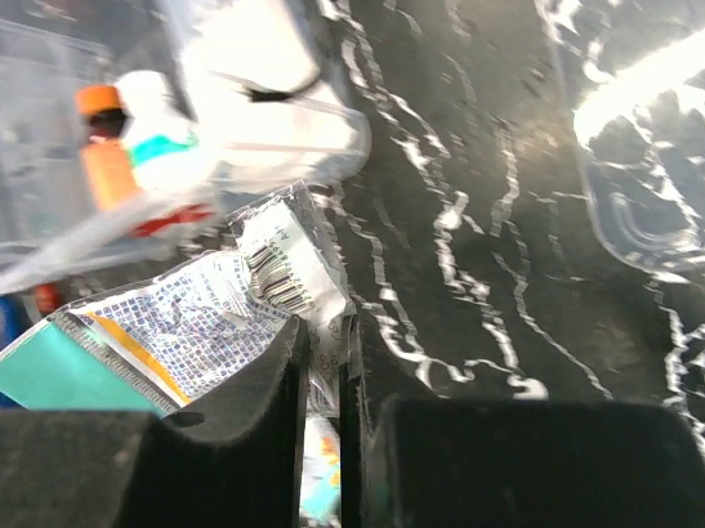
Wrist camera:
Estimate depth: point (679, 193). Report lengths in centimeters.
21.0 cm
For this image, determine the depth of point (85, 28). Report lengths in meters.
0.385 m
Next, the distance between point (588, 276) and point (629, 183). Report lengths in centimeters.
4.5 cm
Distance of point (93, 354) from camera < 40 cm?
Yes
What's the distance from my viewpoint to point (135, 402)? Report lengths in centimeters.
15.7 cm
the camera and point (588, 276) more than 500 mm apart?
No
